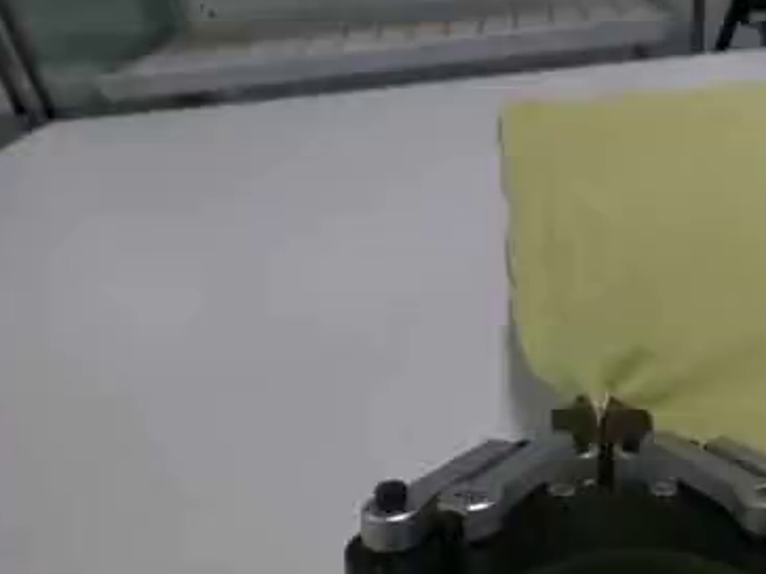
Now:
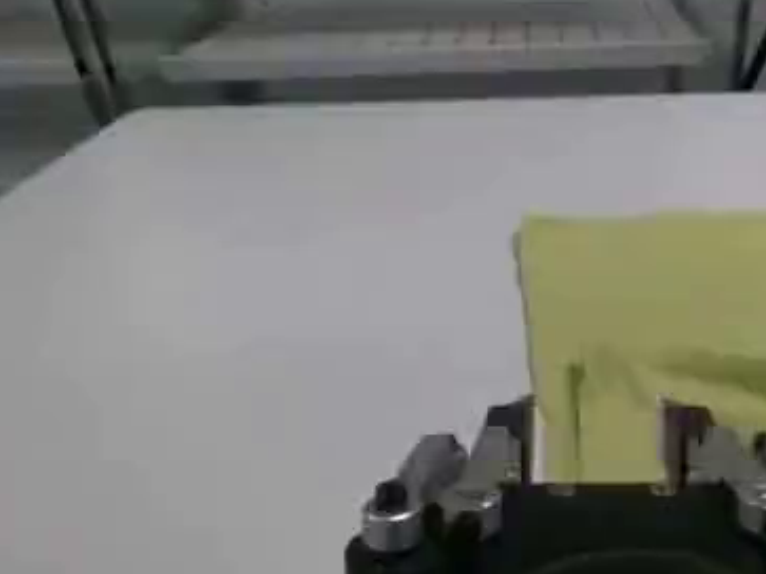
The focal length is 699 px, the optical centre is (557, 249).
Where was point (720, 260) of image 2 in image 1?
[663, 224]
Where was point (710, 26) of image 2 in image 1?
[670, 0]
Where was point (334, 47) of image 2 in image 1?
[281, 52]
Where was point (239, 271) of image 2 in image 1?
[131, 278]
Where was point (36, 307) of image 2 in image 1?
out of view
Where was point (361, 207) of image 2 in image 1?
[276, 202]
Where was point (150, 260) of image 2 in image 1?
[35, 275]
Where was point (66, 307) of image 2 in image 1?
out of view
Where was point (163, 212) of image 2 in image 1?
[60, 224]
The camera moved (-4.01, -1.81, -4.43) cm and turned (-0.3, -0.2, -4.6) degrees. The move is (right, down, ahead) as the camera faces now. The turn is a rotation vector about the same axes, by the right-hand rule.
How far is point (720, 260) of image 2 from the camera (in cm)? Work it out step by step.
Match in image 1: (663, 224)
Lens distortion: small
Without the rotation = (663, 224) rotated by (0.3, 0.2, 4.6) degrees = (667, 229)
Disparity in x = 667 − 720 = -53 px
Pixels from centre = 667 − 557 = 110 px
Depth = (focal length × move right − pixels from centre × move ahead) / disparity = (699 × (-4.01) − 110 × (-4.43)) / (-53) = (-2802.99 − (-487.3)) / (-53) = -2315.69 / (-53) = 43.7 cm
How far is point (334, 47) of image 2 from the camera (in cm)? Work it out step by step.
Match in image 1: (281, 52)
Lens distortion: small
Without the rotation = (281, 52) rotated by (0.3, 0.2, 4.6) degrees = (300, 27)
Disparity in x = 300 − 334 = -34 px
Pixels from centre = 300 − 557 = -257 px
Depth = (focal length × move right − pixels from centre × move ahead) / disparity = (699 × (-4.01) − (-257) × (-4.43)) / (-34) = (-2802.99 − 1138.51) / (-34) = -3941.5 / (-34) = 115.9 cm
